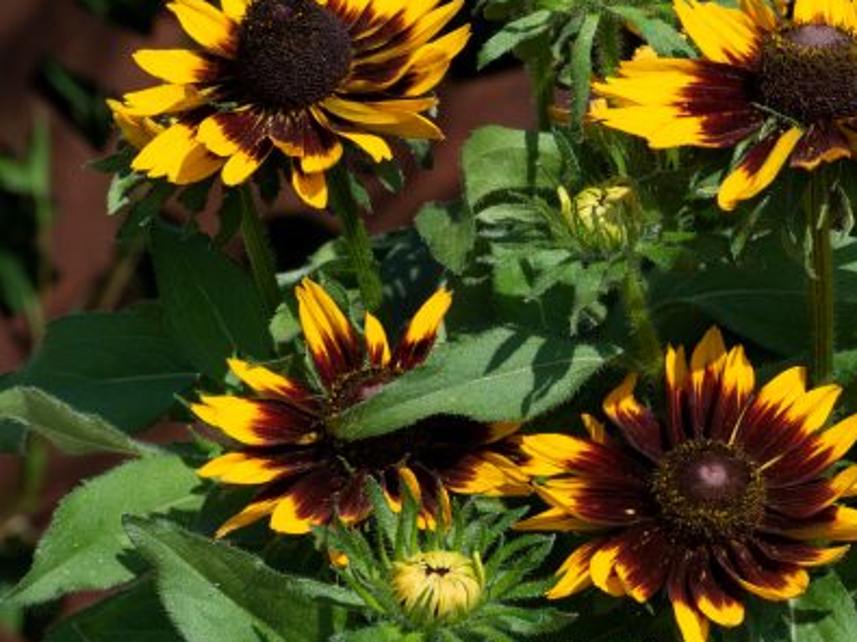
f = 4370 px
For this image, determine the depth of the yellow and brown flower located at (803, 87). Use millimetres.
I'd say 1128 mm.
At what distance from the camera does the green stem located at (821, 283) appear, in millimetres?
About 1176 mm from the camera.
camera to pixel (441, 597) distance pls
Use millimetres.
Around 1121 mm.
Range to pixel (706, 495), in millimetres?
Depth: 1149 mm.
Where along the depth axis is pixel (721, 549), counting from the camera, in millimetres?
Somewhere near 1152 mm.
